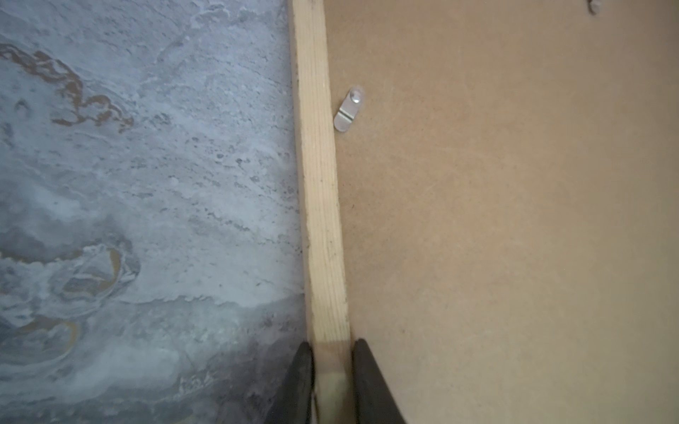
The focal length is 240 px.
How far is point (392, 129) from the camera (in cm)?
12.1
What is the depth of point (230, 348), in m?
0.099
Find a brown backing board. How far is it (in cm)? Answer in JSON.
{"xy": [508, 149], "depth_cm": 13.3}
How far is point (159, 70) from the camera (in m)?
0.106
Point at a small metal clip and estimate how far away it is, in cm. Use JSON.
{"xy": [352, 102], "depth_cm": 11.5}
